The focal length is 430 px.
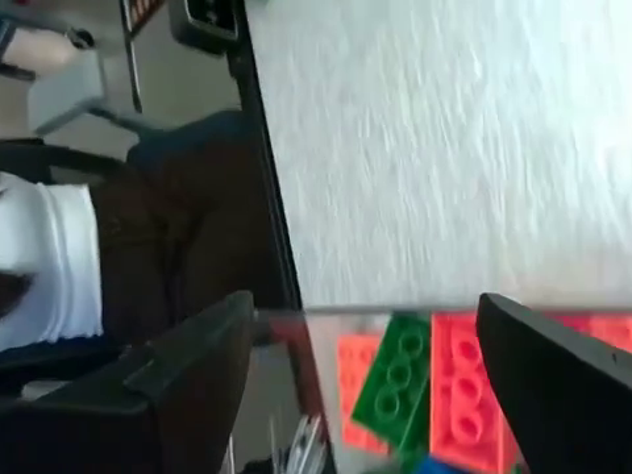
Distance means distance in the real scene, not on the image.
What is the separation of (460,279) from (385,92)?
0.124 meters

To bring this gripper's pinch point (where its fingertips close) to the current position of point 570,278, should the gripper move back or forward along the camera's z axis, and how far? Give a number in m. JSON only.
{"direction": "forward", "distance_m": 0.090}

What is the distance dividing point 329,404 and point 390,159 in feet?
0.588

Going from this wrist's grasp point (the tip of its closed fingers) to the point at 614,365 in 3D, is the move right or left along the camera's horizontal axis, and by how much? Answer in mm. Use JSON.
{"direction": "right", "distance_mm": 33}

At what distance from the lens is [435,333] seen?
189mm

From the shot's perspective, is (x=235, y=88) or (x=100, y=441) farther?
(x=235, y=88)

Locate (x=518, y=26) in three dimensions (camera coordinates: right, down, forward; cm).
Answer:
(10.2, -10.5, 21.0)

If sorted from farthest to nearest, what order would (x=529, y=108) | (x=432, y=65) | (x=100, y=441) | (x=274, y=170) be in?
1. (x=274, y=170)
2. (x=432, y=65)
3. (x=529, y=108)
4. (x=100, y=441)

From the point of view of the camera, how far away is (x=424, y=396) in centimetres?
20.3

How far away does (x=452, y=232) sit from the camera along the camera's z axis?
0.239m

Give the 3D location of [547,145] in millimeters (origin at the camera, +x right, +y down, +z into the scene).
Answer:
(112, -44, 203)

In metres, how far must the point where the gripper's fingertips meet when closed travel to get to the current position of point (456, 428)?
0.107

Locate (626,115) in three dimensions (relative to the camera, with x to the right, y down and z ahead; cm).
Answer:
(13.6, -5.3, 18.0)

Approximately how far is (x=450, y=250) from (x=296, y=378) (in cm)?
16.4

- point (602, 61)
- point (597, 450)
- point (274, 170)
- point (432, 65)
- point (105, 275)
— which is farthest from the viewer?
point (105, 275)

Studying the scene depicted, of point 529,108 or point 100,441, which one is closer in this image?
point 100,441

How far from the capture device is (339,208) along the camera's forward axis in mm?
297

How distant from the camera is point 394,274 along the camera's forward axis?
0.268m

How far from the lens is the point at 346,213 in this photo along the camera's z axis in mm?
292

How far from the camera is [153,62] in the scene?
229.4 centimetres

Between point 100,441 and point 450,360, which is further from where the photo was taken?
point 450,360

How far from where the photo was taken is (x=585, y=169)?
0.192 metres

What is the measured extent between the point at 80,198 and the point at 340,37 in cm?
65.0

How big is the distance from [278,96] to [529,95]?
0.620 ft

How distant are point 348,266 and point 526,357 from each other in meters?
0.208

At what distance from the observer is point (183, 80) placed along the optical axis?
2.081 metres

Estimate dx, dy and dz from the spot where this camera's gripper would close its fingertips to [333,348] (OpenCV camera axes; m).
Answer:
(-0.002, 0.060, 0.196)
